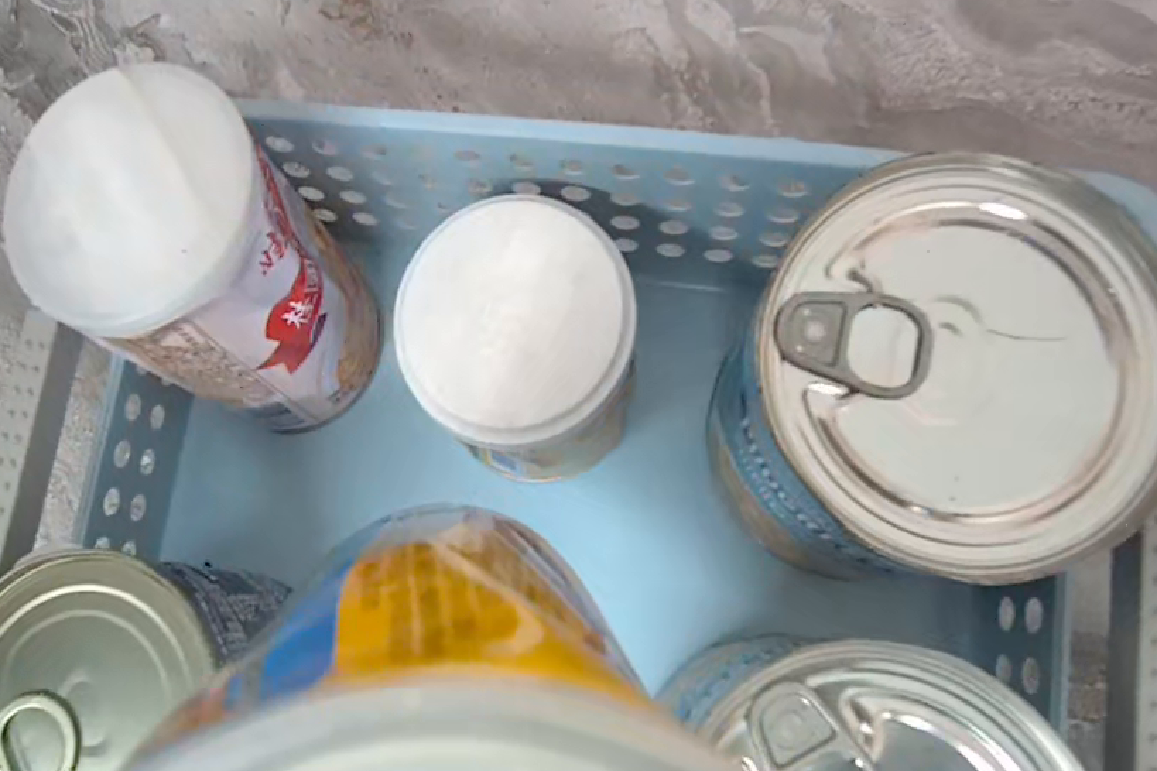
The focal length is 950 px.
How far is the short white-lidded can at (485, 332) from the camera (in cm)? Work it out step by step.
Real size ≈ 6.6 cm
Edges: (393, 322), (633, 349)
Size in pixels = √((633 - 393)² + (349 - 322)²) = 242 px
Distance = focal length · real size / size in pixels = 950 · 6.6 / 242 = 25.9 cm
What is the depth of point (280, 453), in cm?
34.2
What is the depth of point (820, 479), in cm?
20.0
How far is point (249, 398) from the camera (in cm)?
29.5
